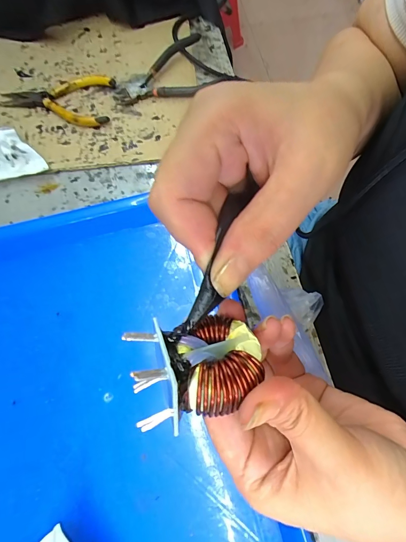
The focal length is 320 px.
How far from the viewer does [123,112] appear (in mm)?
382

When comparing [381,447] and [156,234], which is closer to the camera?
[381,447]

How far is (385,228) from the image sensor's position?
0.648 feet

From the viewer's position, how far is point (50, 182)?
364 mm

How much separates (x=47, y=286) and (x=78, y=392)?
0.100 m

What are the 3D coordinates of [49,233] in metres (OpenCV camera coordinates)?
(-0.138, -0.035, 0.317)

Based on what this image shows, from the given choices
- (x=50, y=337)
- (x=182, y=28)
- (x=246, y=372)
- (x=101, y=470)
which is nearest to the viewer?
(x=246, y=372)

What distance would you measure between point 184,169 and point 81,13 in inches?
17.77

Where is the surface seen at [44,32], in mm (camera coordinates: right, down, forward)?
(-195, -300, 433)

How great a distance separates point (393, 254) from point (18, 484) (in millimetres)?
318

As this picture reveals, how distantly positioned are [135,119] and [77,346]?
9.96 inches

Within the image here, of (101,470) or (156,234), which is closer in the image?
(101,470)

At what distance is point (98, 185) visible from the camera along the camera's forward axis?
1.168ft

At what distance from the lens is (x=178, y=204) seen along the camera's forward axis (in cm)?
12.1

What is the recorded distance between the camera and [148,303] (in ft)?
0.994

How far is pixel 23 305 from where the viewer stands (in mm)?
312

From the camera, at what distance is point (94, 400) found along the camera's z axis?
27.8cm

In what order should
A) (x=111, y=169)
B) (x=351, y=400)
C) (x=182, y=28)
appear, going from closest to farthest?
(x=351, y=400) < (x=111, y=169) < (x=182, y=28)

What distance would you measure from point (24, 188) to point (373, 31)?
35.7 cm

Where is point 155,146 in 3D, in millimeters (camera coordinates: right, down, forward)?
(-49, -138, 364)

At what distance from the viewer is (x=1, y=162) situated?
1.217ft

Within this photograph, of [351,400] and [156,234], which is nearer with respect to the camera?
[351,400]

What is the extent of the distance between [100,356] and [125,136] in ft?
0.778
